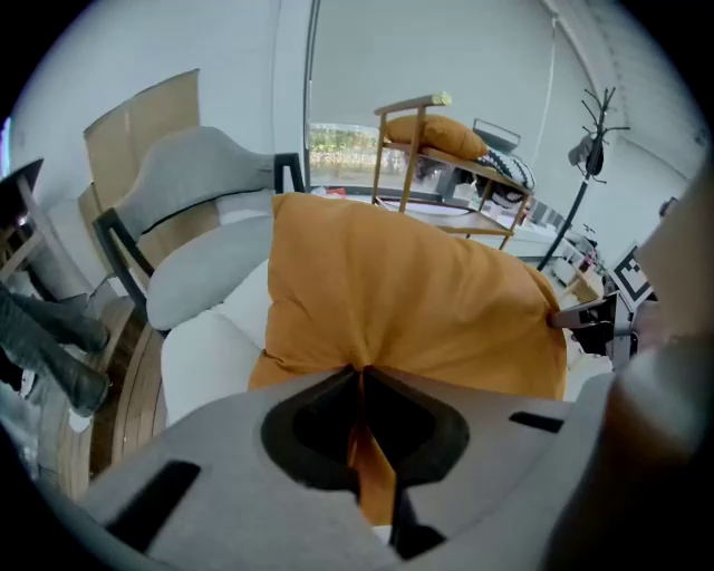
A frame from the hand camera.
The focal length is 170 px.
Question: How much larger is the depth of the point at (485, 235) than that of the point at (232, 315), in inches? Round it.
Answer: 30

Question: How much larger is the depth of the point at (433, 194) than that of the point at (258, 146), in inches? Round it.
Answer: 23

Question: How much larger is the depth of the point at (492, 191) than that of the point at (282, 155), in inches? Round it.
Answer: 13

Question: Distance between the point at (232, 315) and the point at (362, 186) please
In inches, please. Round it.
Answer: 36

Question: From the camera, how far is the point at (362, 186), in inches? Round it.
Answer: 34

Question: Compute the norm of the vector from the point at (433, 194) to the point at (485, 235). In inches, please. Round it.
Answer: 19

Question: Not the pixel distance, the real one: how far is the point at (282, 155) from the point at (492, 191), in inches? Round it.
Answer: 40

